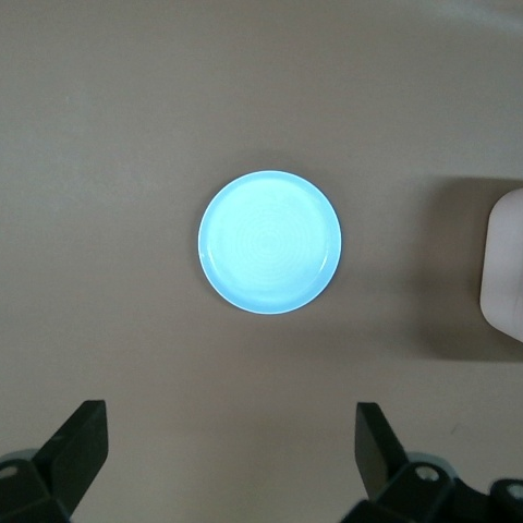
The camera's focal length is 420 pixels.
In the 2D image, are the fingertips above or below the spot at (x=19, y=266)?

below

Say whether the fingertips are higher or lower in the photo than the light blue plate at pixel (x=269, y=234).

lower

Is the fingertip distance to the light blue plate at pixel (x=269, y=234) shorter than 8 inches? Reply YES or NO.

NO

